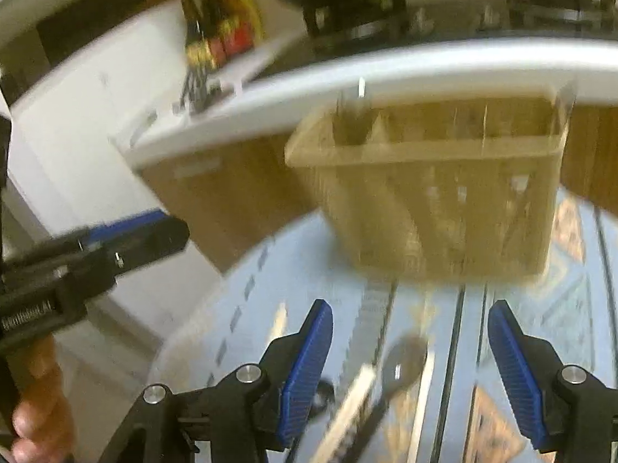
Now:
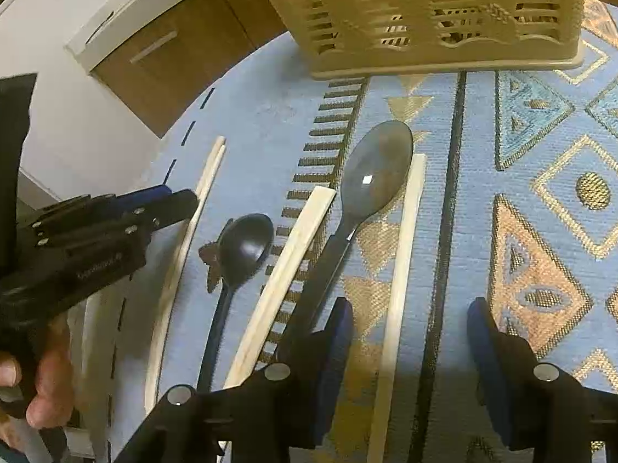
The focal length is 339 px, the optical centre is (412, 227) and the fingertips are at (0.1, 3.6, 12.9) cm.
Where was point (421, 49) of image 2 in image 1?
[435, 270]
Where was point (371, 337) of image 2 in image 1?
[398, 462]
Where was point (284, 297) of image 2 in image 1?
[343, 434]
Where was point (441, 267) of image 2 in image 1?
[440, 425]
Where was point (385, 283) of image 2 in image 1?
[408, 432]
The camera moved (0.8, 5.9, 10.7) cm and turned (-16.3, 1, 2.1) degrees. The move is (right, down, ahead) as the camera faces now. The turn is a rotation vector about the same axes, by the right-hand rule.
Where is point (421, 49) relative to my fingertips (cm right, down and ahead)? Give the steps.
Match in image 1: (435, 270)
Lens distortion: too large to triangulate
Estimated depth ≈ 17.8 cm
Right of the camera ≈ 0.6 cm
Down from the camera ≈ -10.4 cm
From the fingertips = (right, down, depth) − fingertips = (0.6, -10.4, 17.8) − (0.1, 3.6, 12.9) = (0.5, -14.0, 4.9) cm
Between the fingers? no
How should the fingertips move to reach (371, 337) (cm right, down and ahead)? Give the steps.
Match in image 1: (398, 462)
Lens distortion: significant, but it mostly cancels in the depth
With the camera's turn undone = (398, 462) rotated by (16.3, -1, -2.1) degrees = (400, 340)
Shift in x = 400 − 371 = 29 px
Pixels from centre = 400 − 412 = -12 px
Depth = (focal length × move right − pixels from centre × move ahead) ÷ shift = (339 × 0.8 − (-12) × 10.7) ÷ 29 = (271.2 − (-128.4)) ÷ 29 = 399.6 ÷ 29 = 13.8 cm
Right of the camera ≈ -1.7 cm
Down from the camera ≈ 4.7 cm
From the fingertips = (right, down, depth) − fingertips = (-1.7, 4.7, 13.8) − (0.1, 3.6, 12.9) = (-1.8, 1.1, 0.9) cm
Between the fingers? maybe
